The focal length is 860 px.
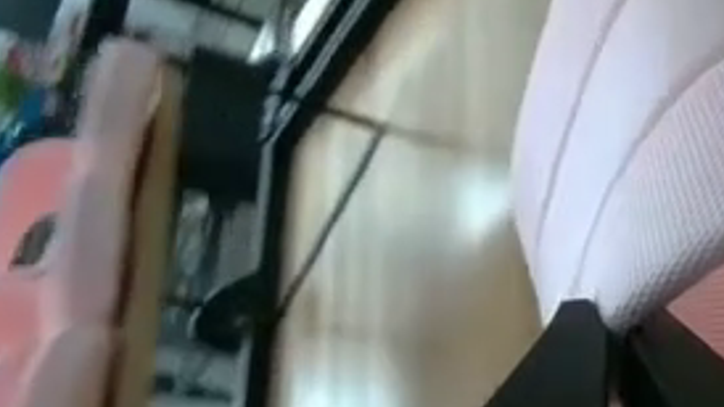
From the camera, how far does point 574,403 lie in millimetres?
74

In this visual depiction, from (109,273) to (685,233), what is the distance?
0.335 m

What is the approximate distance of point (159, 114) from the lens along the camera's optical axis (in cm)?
48.3

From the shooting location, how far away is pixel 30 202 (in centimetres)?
52.7

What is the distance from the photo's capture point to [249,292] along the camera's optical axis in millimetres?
755

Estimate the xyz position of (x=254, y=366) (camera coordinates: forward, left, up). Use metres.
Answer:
(0.727, 0.082, -0.131)

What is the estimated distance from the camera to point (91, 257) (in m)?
0.403

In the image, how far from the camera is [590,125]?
0.125 m

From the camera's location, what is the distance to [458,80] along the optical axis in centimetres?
51.0

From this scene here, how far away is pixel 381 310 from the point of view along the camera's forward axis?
1.736 feet

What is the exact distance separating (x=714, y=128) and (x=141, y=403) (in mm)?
305

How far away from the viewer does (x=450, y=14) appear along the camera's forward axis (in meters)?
0.551

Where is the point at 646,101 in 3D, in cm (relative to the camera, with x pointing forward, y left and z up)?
(11.4, -3.9, 1.4)

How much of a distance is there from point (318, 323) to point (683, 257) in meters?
0.548

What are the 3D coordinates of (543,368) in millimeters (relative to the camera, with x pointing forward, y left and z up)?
(83, -18, -16)
